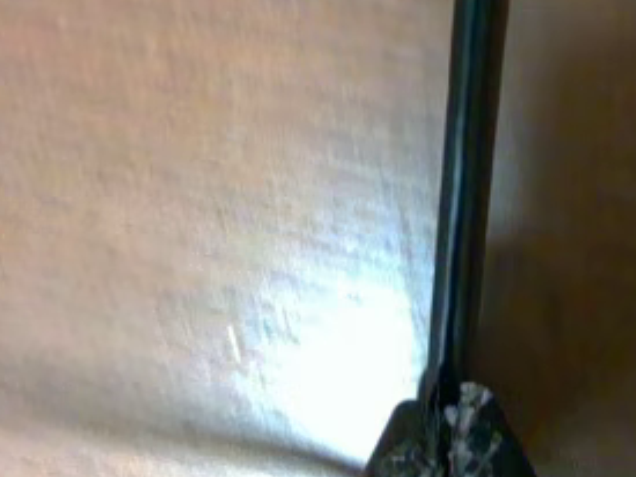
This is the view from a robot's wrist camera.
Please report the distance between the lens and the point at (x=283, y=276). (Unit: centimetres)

Around 9.9 centimetres.

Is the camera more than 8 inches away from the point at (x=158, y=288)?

Nope

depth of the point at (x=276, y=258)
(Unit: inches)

That's 3.9 inches.

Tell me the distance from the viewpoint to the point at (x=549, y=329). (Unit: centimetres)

It's roughly 8.6 centimetres from the lens.

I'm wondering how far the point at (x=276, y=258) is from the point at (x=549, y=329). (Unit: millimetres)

Close to 35 millimetres.

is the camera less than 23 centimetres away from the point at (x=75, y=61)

Yep

